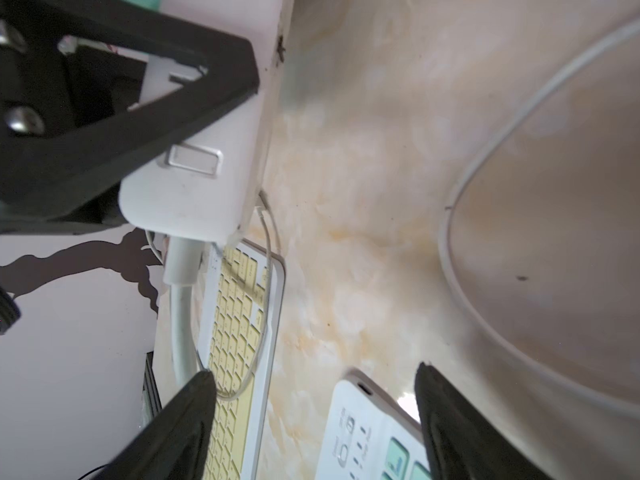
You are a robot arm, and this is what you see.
* **the charging port @ column 364, row 388 forward offset from the fingertips along the gripper's pointing direction:** 3 cm
* **the charging port @ column 364, row 388 sideways correction:** 3 cm to the right
